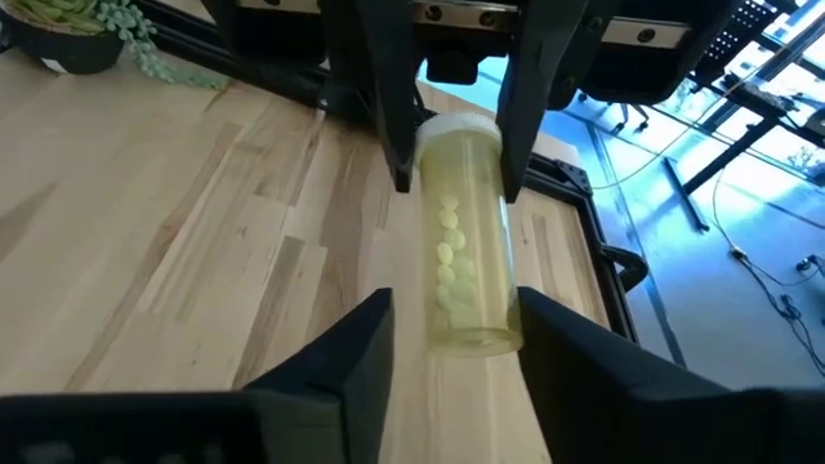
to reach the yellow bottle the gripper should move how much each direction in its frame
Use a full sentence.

To touch the yellow bottle, the robot must shift its gripper 0.1 centimetres right, 0.7 centimetres up and 0.9 centimetres back.

